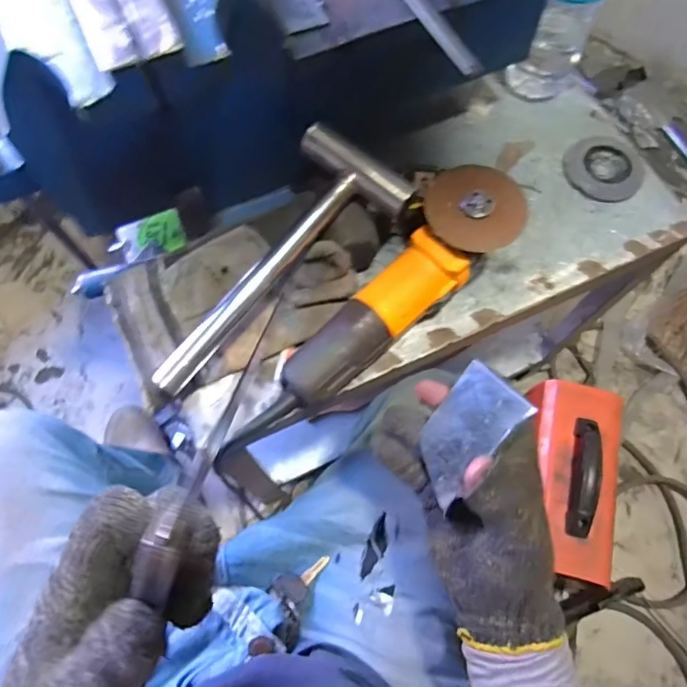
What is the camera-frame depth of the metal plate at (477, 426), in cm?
37.6
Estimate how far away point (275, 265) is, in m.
0.46
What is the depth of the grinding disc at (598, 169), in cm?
62.1
